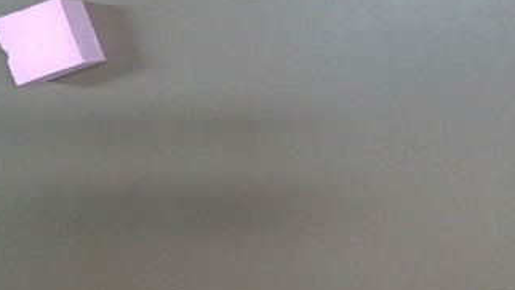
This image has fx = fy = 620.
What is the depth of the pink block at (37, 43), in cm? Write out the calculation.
Actual size ≈ 7.6 cm
Opposite edges: (6, 55), (92, 24)
Size in the image = sqrt((92 - 6)^2 + (55 - 24)^2) = 91 px
Distance = focal length * actual size / size in the image = 620 * 7.6 / 91 = 51.8 cm
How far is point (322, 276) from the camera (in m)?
0.611
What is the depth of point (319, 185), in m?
0.604
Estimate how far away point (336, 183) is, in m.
0.604
